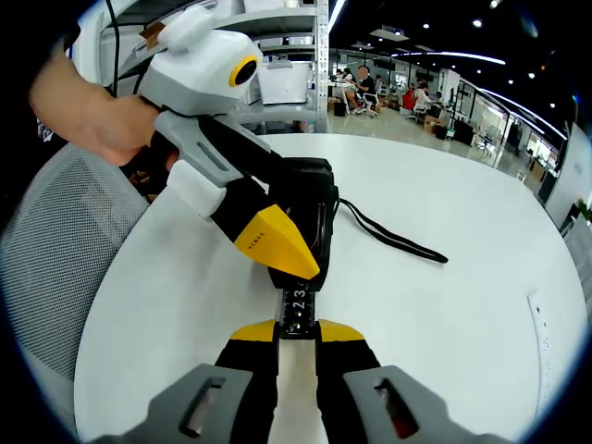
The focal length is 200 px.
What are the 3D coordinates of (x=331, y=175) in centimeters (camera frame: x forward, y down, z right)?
(14.0, -3.9, 2.4)

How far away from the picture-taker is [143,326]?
4.76 inches

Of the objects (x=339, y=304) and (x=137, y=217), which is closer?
(x=339, y=304)

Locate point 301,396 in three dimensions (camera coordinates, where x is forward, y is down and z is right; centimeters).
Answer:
(9.5, 11.3, 0.1)

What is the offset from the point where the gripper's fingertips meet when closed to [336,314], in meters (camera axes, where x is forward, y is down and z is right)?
(0.014, 0.005, 0.025)

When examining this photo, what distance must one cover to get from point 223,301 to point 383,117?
4.73 meters

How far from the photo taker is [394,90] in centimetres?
385.2

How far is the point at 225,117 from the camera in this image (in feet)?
0.49

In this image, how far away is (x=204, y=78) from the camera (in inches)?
3.61

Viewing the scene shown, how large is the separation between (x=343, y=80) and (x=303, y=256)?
178.55 inches

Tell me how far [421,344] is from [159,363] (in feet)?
0.70

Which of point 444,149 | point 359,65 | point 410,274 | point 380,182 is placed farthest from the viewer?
point 359,65

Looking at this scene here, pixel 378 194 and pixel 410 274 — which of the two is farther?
pixel 378 194

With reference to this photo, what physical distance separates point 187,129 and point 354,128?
133.22 inches

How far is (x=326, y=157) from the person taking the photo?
329 millimetres

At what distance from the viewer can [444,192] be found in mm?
259

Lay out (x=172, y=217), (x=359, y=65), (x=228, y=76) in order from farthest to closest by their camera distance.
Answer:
1. (x=359, y=65)
2. (x=172, y=217)
3. (x=228, y=76)

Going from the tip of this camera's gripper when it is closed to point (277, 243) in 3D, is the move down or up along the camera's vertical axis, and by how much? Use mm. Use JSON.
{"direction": "up", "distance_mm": 53}

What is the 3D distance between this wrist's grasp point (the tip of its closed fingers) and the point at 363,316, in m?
0.05

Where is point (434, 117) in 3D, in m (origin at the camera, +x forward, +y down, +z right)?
(3.160, -2.568, 3.112)

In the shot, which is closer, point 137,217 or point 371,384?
point 371,384

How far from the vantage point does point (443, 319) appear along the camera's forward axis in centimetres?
12.4

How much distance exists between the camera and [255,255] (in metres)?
0.12

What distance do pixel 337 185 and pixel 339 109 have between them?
3943 mm

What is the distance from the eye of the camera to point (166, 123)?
3.63 inches

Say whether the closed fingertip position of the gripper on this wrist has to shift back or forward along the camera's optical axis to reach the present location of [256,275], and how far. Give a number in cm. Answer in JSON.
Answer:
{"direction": "forward", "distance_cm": 4.1}

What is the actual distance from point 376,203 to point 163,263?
264 mm
